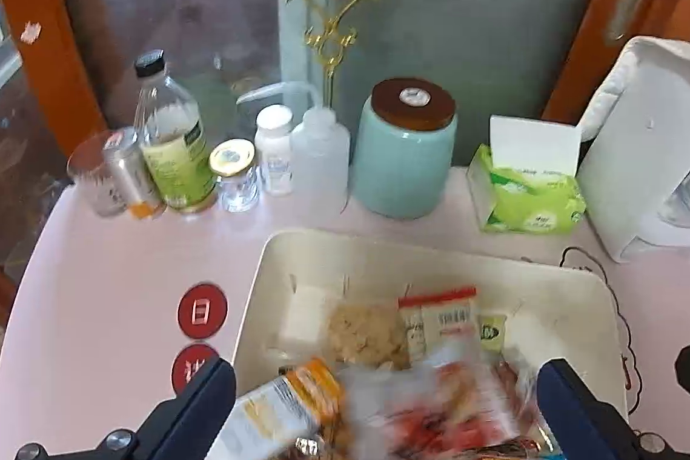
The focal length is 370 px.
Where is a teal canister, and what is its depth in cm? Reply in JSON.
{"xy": [409, 122], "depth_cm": 33.3}
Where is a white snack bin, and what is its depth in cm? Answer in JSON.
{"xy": [560, 313], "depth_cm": 36.0}
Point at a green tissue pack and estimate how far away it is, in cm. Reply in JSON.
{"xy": [513, 201], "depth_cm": 39.2}
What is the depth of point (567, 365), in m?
0.098
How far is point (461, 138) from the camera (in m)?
0.500
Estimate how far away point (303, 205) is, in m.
0.404
